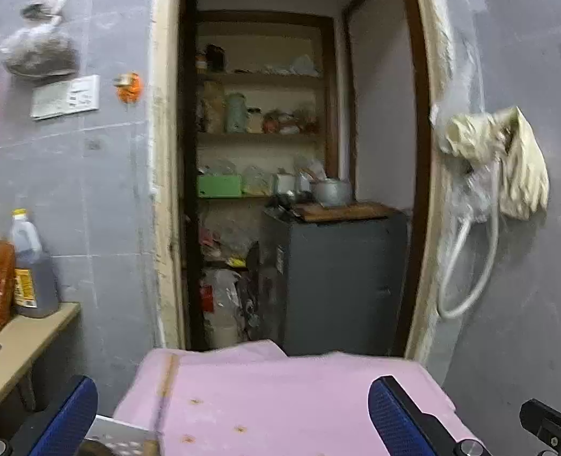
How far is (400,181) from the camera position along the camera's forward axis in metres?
1.350

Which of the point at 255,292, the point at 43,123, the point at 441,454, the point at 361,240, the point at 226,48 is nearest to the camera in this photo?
the point at 441,454

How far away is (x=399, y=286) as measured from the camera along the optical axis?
49.87 inches

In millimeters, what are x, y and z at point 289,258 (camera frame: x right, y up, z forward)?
(30, -103, 1138)

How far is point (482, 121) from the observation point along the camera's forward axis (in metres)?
0.655

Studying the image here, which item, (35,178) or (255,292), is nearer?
(35,178)

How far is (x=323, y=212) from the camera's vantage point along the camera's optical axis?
4.017ft

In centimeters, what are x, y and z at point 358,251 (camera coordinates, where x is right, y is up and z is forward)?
(28.8, -8.1, 119.8)

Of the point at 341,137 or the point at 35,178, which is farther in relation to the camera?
the point at 341,137

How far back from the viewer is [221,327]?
65.86 inches

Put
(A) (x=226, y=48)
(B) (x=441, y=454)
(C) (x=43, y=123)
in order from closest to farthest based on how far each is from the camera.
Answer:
(B) (x=441, y=454)
(C) (x=43, y=123)
(A) (x=226, y=48)

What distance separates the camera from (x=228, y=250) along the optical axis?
202.7cm

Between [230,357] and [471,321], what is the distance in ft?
2.355

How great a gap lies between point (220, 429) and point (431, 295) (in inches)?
28.23

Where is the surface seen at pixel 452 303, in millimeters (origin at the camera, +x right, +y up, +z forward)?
(503, -192, 847)

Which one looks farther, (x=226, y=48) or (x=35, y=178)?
(x=226, y=48)

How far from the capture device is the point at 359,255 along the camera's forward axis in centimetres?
120.0

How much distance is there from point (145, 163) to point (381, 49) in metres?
1.285

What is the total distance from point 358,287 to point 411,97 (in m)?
0.794

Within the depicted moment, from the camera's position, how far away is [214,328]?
1661 mm

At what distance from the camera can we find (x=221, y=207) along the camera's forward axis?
81.08 inches

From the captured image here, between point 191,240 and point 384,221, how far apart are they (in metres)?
0.872

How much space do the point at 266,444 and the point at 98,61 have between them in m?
0.812
